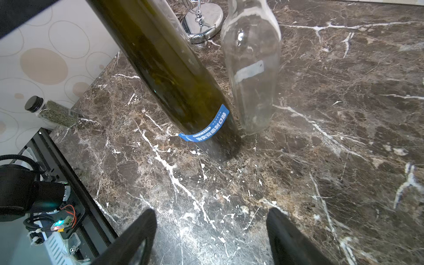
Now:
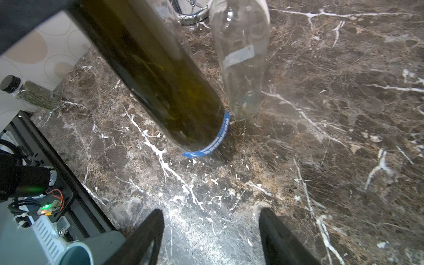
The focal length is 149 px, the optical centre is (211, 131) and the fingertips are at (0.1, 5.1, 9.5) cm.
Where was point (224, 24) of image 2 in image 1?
[235, 42]
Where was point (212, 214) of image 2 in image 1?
[224, 233]
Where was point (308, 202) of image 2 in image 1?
[329, 222]
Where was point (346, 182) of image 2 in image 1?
[370, 200]
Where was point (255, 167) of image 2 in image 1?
[268, 183]
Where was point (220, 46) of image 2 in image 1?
[230, 62]
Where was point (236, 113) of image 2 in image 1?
[247, 126]
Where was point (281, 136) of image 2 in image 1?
[295, 150]
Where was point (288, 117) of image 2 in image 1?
[301, 130]
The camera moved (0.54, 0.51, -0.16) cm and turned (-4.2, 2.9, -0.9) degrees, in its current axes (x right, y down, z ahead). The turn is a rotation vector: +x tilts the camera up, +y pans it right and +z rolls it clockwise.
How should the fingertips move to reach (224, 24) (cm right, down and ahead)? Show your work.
In image 1: (235, 42)
Lens distortion: small
Without the rotation = (235, 42) rotated by (4.2, -2.9, 0.9) degrees = (230, 28)
Parallax in x = 230 − 224 = 6 px, too small to triangulate
Estimated depth ≈ 13.7 cm
Right of the camera ≈ 1.2 cm
Down from the camera ≈ -9.2 cm
From the fingertips = (right, down, depth) − fingertips = (1.2, -9.2, 13.7) − (0.1, 5.1, 9.5) = (1.1, -14.3, 4.2) cm
Between the fingers? no
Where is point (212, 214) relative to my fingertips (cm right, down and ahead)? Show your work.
In image 1: (224, 233)
Lens distortion: small
Without the rotation = (224, 233) rotated by (4.2, -2.9, 0.9) degrees = (215, 218)
Parallax in y = 218 − 214 = 4 px, too small to triangulate
Estimated depth ≈ 26.8 cm
Right of the camera ≈ 0.2 cm
Down from the camera ≈ 13.9 cm
From the fingertips = (right, down, depth) − fingertips = (0.2, 13.9, 26.8) − (0.1, 5.1, 9.5) = (0.1, 8.8, 17.3) cm
Between the fingers? no
